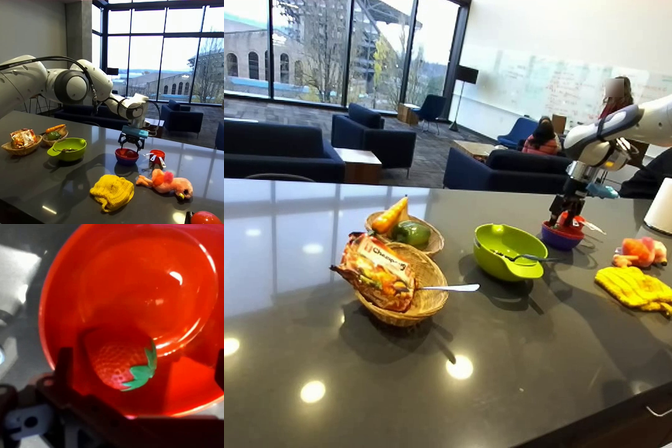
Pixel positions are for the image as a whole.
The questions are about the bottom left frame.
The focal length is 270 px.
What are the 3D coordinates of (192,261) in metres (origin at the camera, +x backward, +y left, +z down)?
(-0.188, -0.056, -0.052)

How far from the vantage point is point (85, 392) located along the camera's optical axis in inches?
6.78

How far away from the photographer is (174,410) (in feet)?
0.564

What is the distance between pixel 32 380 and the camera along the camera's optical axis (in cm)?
21.0

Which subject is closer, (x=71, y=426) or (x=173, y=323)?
(x=71, y=426)

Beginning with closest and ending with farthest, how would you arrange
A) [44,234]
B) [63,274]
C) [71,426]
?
[71,426] → [63,274] → [44,234]

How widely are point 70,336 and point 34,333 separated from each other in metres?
0.033

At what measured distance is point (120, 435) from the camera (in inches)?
3.07

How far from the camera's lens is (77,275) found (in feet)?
0.573

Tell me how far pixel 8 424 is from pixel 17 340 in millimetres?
112

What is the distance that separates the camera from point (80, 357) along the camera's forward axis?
0.601ft

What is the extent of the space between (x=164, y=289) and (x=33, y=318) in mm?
98

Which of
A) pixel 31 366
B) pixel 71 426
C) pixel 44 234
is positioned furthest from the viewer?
pixel 31 366

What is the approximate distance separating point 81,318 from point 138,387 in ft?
0.202

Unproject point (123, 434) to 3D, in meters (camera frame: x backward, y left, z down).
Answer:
(-0.079, -0.003, 0.029)

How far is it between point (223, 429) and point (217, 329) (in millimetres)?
114

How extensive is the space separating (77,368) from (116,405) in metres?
0.035

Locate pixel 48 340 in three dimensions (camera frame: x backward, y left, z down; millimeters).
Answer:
(-153, 37, 3)

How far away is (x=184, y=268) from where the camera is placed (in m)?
0.191

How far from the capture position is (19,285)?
0.600ft

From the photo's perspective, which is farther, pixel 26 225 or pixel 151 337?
pixel 151 337

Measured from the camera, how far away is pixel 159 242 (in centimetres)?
18.0

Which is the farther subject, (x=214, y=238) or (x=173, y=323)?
(x=173, y=323)
